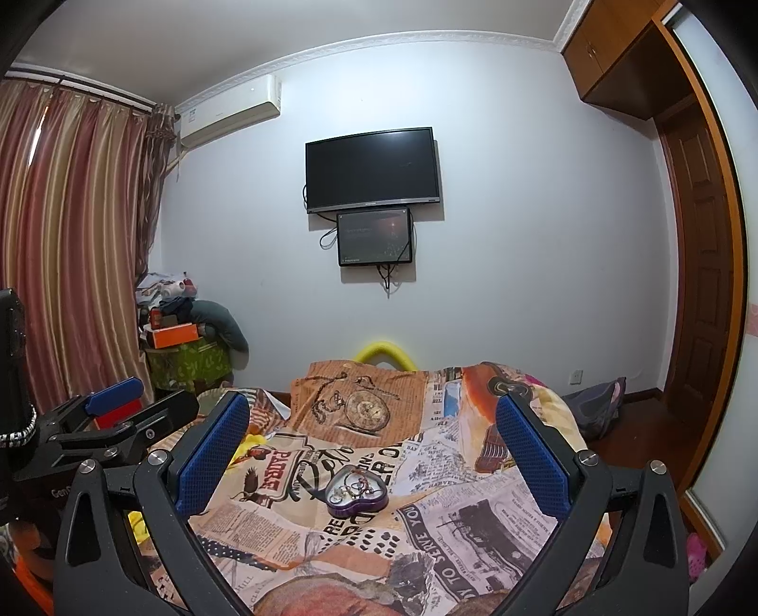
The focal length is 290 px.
The distance from the camera to the air conditioner is 1.47 metres.
From the look of it, the small screen is 1.50 metres from the camera.
The depth at the dark television is 1.44 metres.
The real width of the small screen is roughly 0.39 metres.
